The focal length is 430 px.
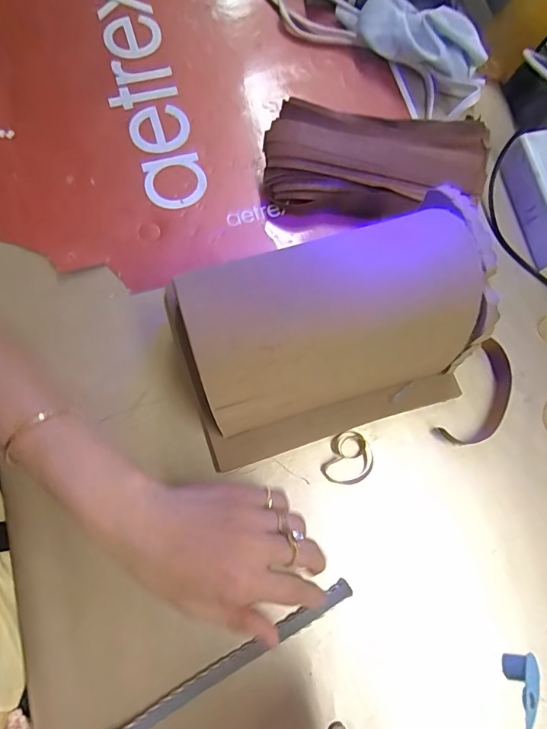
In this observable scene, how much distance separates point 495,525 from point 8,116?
56.7 centimetres

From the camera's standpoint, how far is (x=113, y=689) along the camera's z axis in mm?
293

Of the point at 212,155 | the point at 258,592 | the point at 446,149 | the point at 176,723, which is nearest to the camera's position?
the point at 258,592

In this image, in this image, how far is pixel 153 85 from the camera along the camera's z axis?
422 mm

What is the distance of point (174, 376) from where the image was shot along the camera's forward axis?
0.35 meters

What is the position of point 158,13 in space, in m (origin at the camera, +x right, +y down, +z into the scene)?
(-0.118, -0.359, 0.448)

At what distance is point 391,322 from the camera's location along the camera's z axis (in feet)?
0.89

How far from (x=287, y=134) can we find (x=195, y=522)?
1.033ft

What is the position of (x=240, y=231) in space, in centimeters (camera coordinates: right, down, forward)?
(-3.0, -11.9, 39.0)

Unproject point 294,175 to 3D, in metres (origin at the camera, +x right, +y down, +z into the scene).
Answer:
(0.018, -0.160, 0.370)

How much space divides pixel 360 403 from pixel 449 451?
8.5 centimetres

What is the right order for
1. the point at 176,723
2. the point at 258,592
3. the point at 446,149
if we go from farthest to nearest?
the point at 446,149 → the point at 176,723 → the point at 258,592

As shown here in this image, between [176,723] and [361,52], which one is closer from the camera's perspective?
[176,723]

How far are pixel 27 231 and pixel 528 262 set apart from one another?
0.45 metres

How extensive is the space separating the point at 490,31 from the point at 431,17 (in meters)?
0.07

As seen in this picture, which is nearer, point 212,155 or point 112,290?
point 112,290

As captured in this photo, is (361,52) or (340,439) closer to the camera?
(340,439)

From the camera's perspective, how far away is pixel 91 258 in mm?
368

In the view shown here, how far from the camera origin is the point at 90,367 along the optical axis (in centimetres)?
34.2

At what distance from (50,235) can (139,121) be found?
5.55 inches

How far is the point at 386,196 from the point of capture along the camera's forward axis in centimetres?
36.9

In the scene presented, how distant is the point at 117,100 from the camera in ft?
1.35

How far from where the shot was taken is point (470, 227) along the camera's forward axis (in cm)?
27.7
